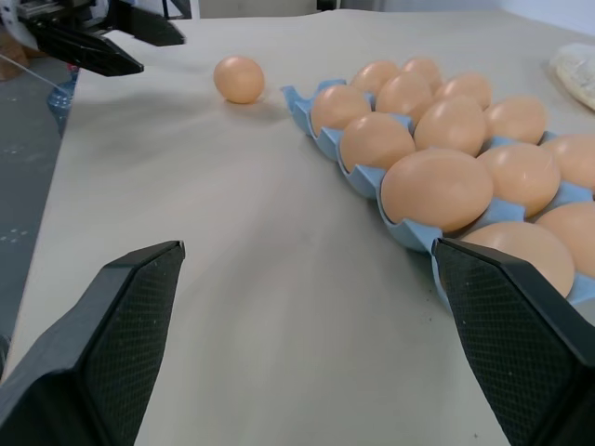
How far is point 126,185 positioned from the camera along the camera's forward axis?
0.790ft

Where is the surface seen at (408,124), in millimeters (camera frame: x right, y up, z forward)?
(77, 65, 240)

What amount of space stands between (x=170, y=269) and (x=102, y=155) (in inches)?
8.38

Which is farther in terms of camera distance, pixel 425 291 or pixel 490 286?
pixel 425 291

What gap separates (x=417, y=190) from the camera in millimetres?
171

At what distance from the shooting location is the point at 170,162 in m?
0.26

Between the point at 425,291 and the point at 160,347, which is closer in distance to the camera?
the point at 160,347

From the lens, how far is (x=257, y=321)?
0.16 meters

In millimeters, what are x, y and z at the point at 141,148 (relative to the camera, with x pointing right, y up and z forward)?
(-113, 56, 277)

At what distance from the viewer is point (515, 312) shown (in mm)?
68

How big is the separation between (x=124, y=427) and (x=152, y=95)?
34.6 cm

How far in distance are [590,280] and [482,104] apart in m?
0.17

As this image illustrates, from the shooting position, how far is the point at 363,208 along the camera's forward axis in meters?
0.23

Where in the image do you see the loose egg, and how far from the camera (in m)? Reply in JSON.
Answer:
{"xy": [238, 78], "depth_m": 0.320}

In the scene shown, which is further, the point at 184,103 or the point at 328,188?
the point at 184,103

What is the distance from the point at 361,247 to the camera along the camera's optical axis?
0.20 m

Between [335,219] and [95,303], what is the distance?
0.17m

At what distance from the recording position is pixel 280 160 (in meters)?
0.27
